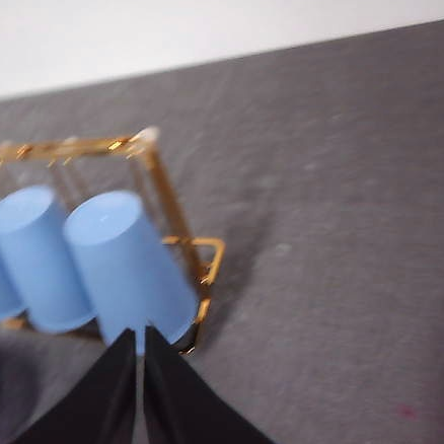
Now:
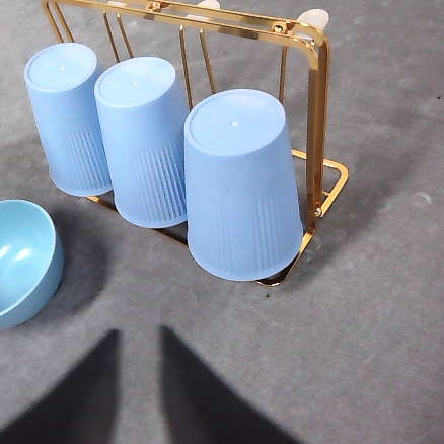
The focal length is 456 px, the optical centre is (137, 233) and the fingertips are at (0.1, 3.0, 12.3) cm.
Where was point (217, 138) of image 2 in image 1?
[93, 231]
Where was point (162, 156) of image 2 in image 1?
[59, 262]
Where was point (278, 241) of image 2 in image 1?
[173, 308]
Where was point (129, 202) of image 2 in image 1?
[42, 308]
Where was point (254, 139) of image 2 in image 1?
[121, 224]
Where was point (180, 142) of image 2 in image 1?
[72, 248]
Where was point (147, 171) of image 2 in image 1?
[51, 279]
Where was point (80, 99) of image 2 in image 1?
out of view
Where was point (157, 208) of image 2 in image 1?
[69, 309]
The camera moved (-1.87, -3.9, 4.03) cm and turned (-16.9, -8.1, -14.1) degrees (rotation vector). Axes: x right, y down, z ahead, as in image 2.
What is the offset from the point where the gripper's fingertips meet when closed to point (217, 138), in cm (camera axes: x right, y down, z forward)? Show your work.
In image 1: (93, 231)
Lens distortion: small
Without the rotation = (93, 231) rotated by (16.9, 8.1, 14.1) degrees = (176, 90)
Disparity in y = 90 - 138 = -48 px
Pixels from centre = 90 - 233 = -143 px
Depth = (focal length · move down - pixels from centre · move ahead) / disparity = (456 · (-3.9) - (-143) · 4.03) / (-48) = (-1778.4 - (-576.29)) / (-48) = -1202.11 / (-48) = 25.0 cm
Right of the camera = (x - centre x) · depth / focal length = (217 - 137) · 25.0 / 456 = 4.4 cm
Down from the camera = (y - centre y) · depth / focal length = (138 - 233) · 25.0 / 456 = -5.2 cm
Offset = (right, down, depth) - fingertips = (4.4, -5.2, 25.0) - (0.1, 3.0, 12.3) = (4.3, -8.2, 12.7) cm
Would closing now pinch that exact spot? no
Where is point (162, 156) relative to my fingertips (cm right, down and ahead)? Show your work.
In image 1: (59, 262)
Lens distortion: small
Without the rotation = (59, 262) rotated by (16.9, 8.1, 14.1) degrees = (135, 115)
Disparity in y = 115 - 156 = -41 px
Pixels from centre = 115 - 233 = -118 px
Depth = (focal length · move down - pixels from centre · move ahead) / disparity = (456 · (-3.9) - (-118) · 4.03) / (-41) = (-1778.4 - (-475.54)) / (-41) = -1302.86 / (-41) = 31.8 cm
Right of the camera = (x - centre x) · depth / focal length = (162 - 137) · 31.8 / 456 = 1.7 cm
Down from the camera = (y - centre y) · depth / focal length = (156 - 233) · 31.8 / 456 = -5.4 cm
Offset = (right, down, depth) - fingertips = (1.7, -5.4, 31.8) - (0.1, 3.0, 12.3) = (1.6, -8.4, 19.5) cm
Would closing now pinch that exact spot? no
